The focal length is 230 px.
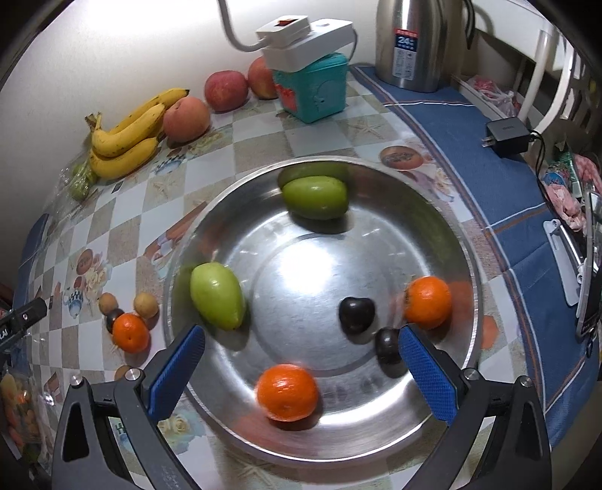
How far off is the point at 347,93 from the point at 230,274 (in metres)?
0.319

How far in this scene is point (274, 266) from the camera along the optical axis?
0.612ft

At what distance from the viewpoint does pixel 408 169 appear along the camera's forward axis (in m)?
0.209

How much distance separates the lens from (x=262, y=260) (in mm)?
190

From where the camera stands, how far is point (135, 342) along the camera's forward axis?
15.2 centimetres

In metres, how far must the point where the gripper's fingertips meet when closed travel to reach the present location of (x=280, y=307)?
0.047

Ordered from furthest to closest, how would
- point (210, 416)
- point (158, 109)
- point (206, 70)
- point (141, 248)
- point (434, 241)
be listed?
point (206, 70) → point (158, 109) → point (141, 248) → point (434, 241) → point (210, 416)

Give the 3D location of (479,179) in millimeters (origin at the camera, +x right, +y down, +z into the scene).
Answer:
(208, -92, 196)

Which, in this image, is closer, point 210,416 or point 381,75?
point 210,416

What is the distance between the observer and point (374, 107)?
0.261 m

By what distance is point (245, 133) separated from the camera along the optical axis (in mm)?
264

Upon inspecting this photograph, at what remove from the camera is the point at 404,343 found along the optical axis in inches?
3.98

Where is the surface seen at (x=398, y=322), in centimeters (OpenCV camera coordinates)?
(7.3, 4.7, 15.6)

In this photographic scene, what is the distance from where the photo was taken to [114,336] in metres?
0.147

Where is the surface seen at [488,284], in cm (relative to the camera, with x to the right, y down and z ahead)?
(16.5, 2.2, 15.2)

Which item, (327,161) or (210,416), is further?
(327,161)

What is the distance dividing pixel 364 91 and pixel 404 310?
33.3 centimetres

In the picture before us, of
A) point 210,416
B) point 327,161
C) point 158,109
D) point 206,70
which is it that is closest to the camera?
point 210,416

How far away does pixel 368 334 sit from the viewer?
0.156 metres

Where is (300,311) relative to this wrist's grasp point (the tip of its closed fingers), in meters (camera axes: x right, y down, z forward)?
(-0.001, 0.003, 0.041)

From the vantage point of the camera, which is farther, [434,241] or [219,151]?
[219,151]

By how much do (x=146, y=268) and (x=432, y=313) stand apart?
25.7 centimetres

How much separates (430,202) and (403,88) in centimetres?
29.1

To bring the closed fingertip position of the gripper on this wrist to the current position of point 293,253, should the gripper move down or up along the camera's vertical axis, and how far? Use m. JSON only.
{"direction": "up", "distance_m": 0.041}

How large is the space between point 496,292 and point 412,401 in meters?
0.122

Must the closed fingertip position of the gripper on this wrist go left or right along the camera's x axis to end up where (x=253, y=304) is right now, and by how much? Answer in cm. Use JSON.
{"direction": "left", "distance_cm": 3.8}

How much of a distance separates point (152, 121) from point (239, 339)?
0.328 m
